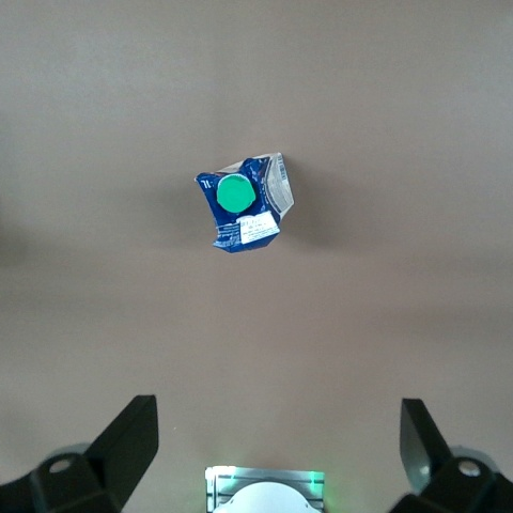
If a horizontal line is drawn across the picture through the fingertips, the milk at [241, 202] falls above it.
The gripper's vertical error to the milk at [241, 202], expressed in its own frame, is 3 inches up.
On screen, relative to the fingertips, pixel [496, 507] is lower.
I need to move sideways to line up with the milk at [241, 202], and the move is 2 inches left.
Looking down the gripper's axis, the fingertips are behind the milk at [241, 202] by 8 inches.
